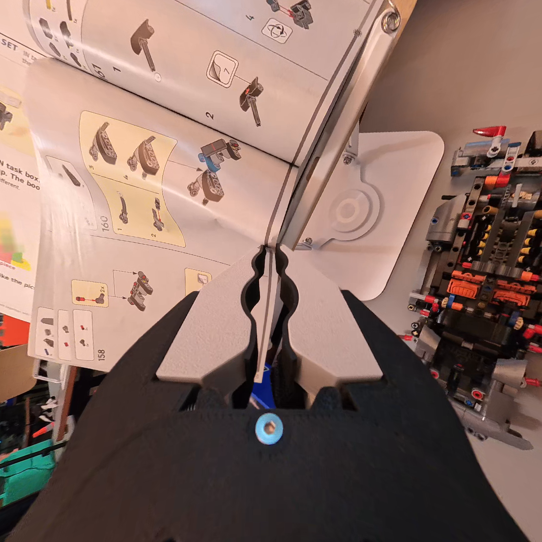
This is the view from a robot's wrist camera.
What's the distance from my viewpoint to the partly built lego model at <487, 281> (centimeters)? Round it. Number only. 21
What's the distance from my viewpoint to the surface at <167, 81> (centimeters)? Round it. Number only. 14
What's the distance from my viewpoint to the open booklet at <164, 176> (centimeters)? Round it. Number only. 16
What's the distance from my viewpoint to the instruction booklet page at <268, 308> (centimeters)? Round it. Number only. 19
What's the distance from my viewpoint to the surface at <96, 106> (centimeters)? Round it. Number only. 16
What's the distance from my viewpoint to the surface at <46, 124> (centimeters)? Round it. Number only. 16
